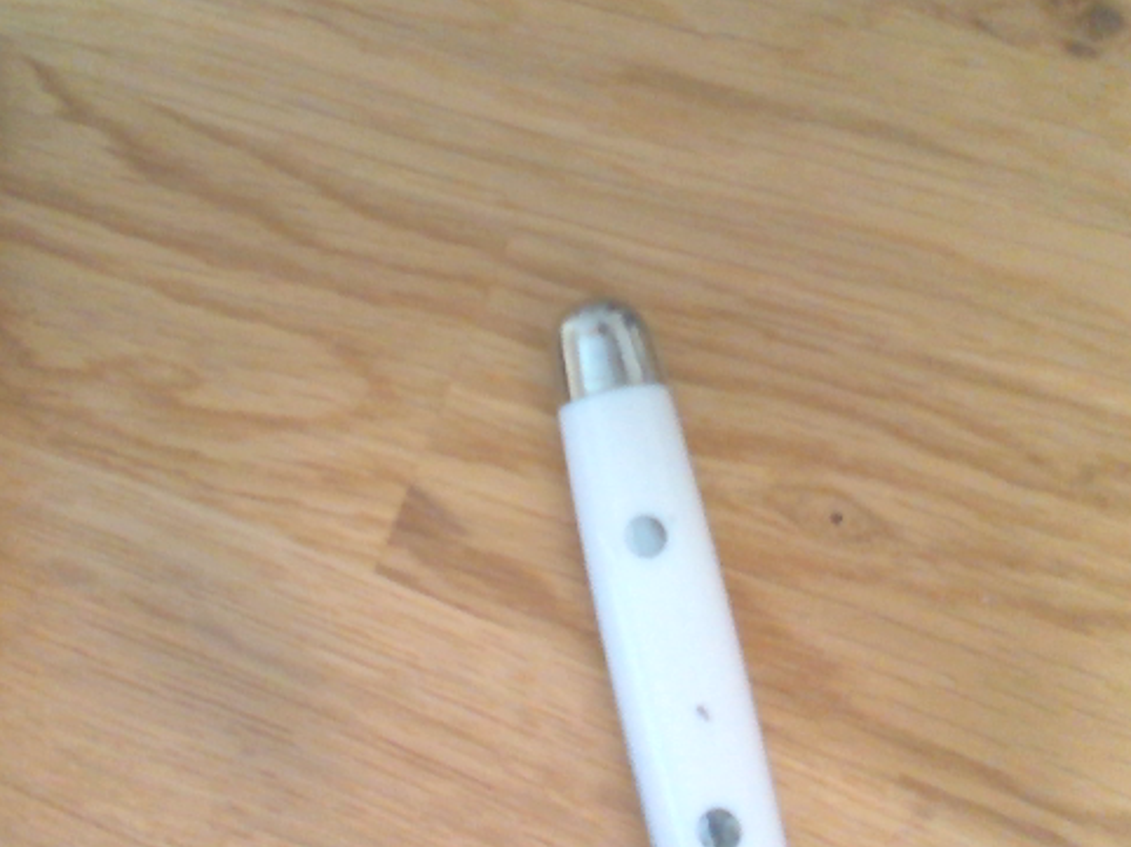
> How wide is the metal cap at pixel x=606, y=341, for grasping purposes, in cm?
1.2 cm
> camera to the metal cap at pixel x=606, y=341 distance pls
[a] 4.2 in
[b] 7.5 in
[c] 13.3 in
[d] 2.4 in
b
